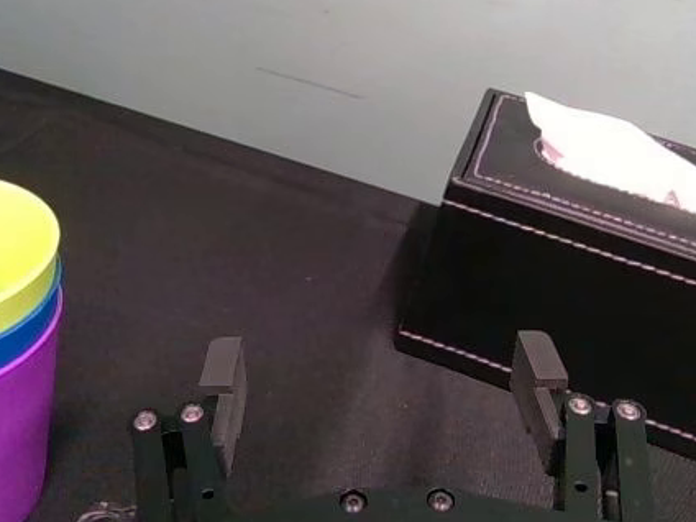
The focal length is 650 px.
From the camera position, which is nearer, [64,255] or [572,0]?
[64,255]

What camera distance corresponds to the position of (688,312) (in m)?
0.255

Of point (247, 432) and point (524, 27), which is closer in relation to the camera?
point (247, 432)

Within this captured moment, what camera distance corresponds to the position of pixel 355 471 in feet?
0.835

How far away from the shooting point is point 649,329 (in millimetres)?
264

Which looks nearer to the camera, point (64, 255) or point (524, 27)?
point (64, 255)

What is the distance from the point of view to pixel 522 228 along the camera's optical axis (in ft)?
0.845

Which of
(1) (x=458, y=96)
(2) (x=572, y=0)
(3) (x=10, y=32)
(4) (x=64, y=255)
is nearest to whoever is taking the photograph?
(4) (x=64, y=255)

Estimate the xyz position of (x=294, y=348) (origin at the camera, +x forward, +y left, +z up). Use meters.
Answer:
(0.300, 0.025, -0.040)

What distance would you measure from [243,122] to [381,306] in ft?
1.522

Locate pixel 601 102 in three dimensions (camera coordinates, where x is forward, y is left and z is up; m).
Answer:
(0.613, -0.243, 0.152)

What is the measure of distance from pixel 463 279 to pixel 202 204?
17.3cm

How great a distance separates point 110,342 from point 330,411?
100 millimetres

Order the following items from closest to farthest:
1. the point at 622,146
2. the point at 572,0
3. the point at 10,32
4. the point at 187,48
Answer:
the point at 622,146 → the point at 572,0 → the point at 187,48 → the point at 10,32

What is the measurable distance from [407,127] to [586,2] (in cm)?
21.0

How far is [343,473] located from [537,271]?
111 millimetres

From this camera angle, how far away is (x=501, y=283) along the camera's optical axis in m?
0.274

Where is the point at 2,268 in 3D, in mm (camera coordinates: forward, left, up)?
(193, 104, -2)

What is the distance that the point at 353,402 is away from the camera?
0.282 metres

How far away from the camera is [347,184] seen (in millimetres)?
430

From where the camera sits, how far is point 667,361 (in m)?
0.270

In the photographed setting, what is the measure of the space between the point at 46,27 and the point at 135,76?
128mm

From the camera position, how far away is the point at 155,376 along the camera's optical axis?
0.891 ft
